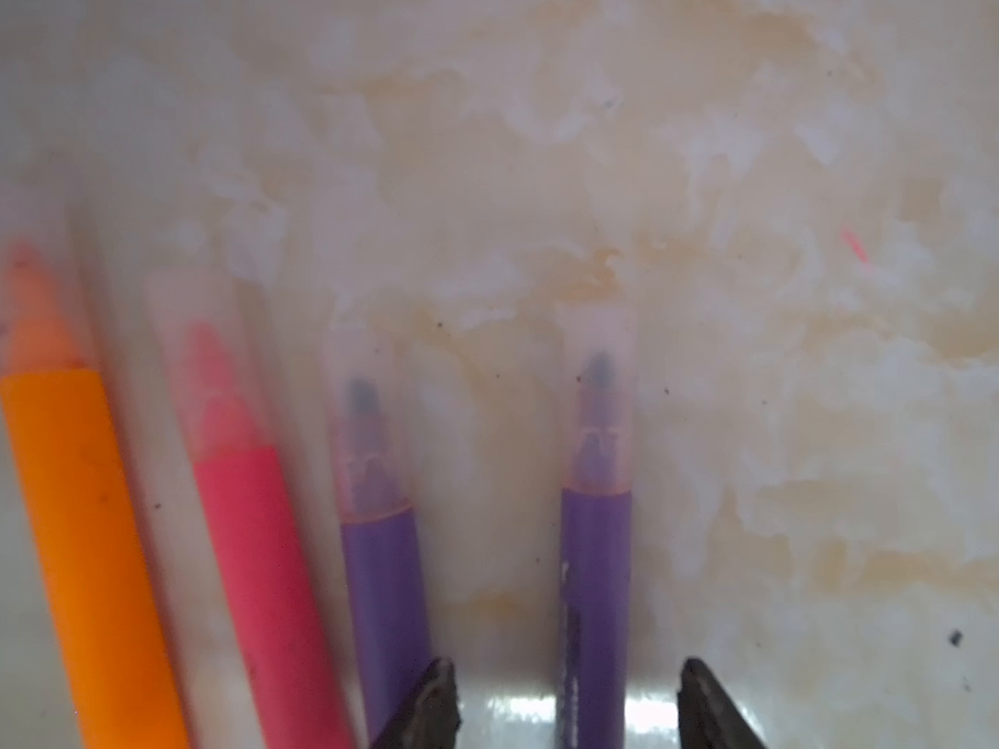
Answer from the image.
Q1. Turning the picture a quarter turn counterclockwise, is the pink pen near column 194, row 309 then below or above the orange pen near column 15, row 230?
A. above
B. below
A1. A.

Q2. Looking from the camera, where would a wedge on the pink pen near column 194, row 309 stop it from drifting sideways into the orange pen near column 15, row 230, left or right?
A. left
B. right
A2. A.

